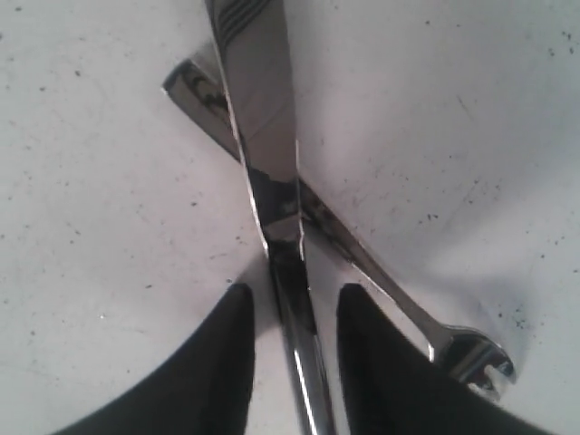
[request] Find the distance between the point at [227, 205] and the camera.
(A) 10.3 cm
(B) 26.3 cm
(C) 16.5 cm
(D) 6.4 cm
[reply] A
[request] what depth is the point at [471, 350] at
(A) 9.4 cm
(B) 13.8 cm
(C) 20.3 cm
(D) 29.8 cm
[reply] B
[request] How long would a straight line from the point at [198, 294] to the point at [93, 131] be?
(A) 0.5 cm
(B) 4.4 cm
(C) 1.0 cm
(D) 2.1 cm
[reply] B
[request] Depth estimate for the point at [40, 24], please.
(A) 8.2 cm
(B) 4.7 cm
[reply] A
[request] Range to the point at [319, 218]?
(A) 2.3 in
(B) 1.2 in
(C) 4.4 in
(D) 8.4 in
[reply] C
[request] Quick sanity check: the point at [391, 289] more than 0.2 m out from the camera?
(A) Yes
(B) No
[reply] B
